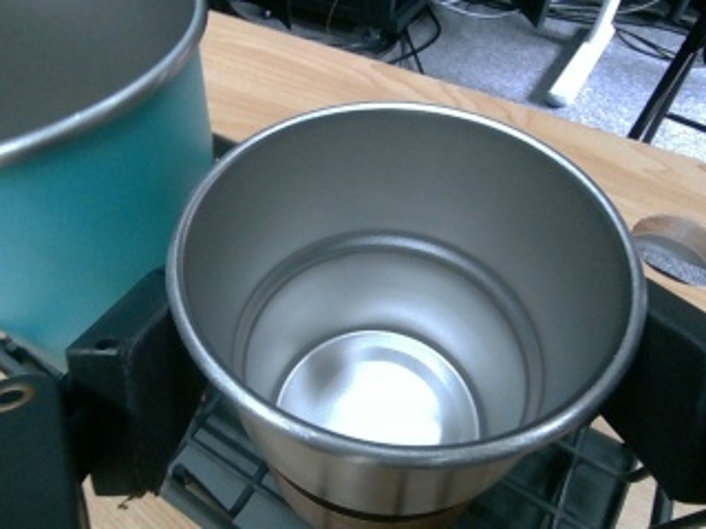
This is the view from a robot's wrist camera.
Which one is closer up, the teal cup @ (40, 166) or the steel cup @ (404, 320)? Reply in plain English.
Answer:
I'd say the teal cup.
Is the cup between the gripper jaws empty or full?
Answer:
Empty
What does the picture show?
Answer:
A black gripper is around a metal cup above a dark wire rack on a wooden surface, with a teal cup beside it and cables on the floor behind.
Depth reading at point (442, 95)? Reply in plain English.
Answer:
The camera is 13.8 in from point (442, 95).
